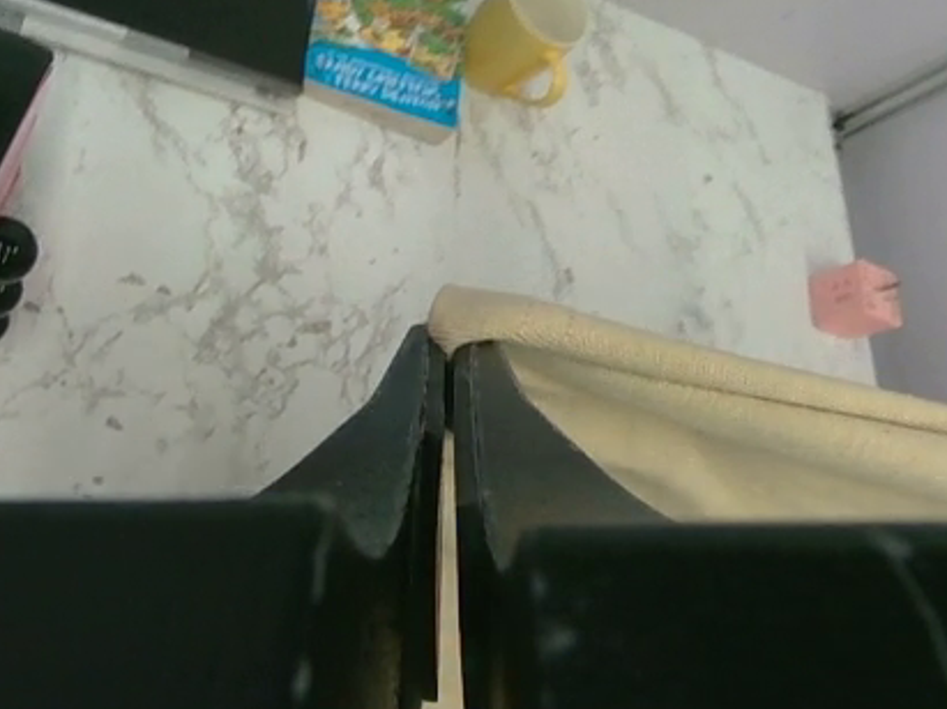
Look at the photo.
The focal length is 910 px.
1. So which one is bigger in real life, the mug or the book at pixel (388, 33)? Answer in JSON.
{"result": "book"}
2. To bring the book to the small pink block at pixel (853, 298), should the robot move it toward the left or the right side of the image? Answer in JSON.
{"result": "right"}
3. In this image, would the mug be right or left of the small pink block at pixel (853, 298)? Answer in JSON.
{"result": "left"}
